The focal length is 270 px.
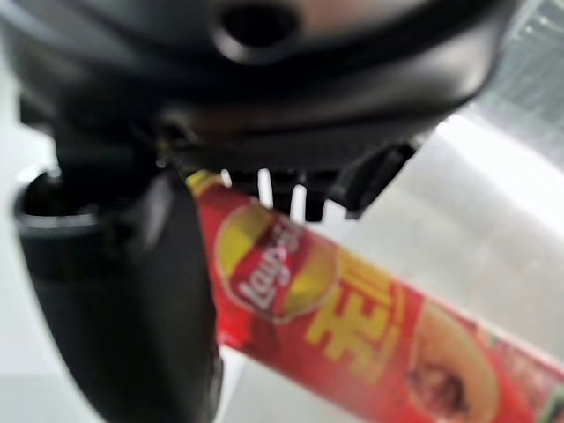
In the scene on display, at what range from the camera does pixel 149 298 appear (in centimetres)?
6.5

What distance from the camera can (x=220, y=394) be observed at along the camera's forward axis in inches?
3.78

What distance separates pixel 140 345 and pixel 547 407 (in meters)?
0.130

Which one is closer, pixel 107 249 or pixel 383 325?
pixel 107 249

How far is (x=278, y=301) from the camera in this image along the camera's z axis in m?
0.088

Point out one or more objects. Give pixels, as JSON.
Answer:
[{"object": "red can", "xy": [352, 326]}]

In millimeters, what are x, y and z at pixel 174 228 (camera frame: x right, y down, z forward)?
(-27, 2, 68)

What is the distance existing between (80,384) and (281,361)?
0.057 metres

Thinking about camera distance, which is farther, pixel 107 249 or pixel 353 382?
pixel 353 382

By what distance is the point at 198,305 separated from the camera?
7.9 cm

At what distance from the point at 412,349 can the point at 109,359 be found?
0.300 ft

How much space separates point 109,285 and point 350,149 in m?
0.065

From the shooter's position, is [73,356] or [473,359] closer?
[73,356]

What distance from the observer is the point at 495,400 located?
0.285ft

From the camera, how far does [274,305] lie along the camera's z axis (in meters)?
0.088

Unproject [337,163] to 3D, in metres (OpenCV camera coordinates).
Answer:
(0.015, -0.016, 0.073)

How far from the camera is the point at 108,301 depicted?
6.1cm

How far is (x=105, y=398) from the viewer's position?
71mm
